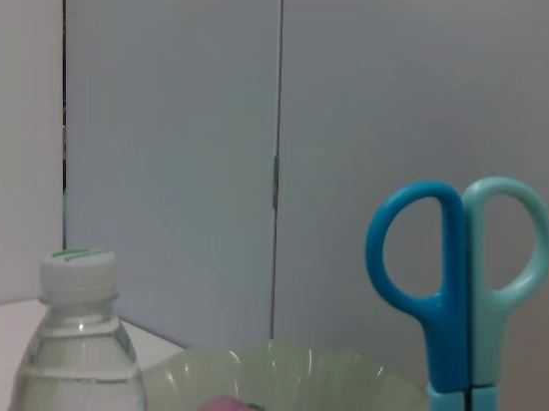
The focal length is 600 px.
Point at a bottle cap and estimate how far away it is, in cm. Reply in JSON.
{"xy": [74, 275], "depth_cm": 25.9}
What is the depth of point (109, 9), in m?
0.727
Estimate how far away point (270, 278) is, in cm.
55.5
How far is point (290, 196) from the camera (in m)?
0.533
